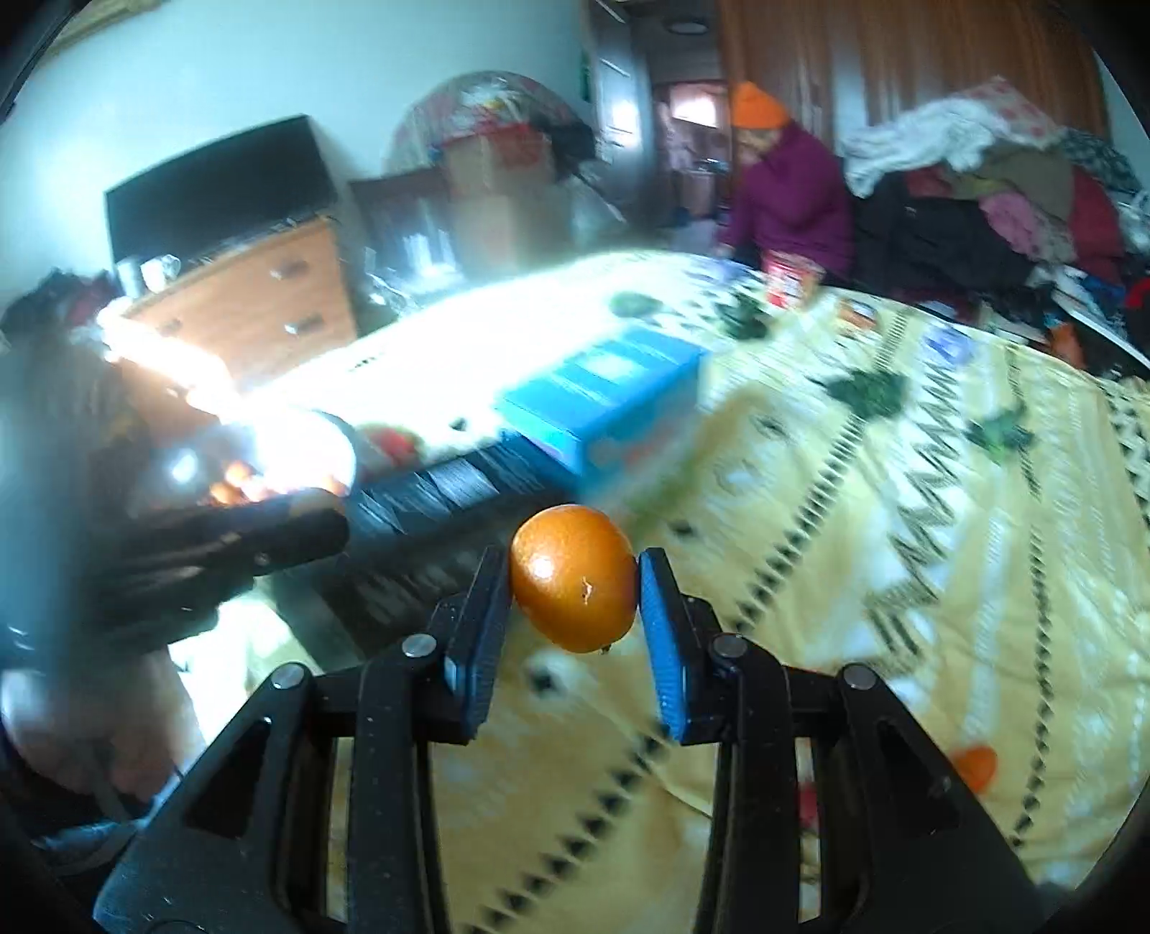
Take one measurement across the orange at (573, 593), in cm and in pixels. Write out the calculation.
Real size ≈ 4.1 cm
Edge pixels: (573, 504), (573, 653)
Apparent size = 653 − 504 = 149 px
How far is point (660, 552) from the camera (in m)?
0.113
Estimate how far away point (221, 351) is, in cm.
96.8
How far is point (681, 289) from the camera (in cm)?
92.6
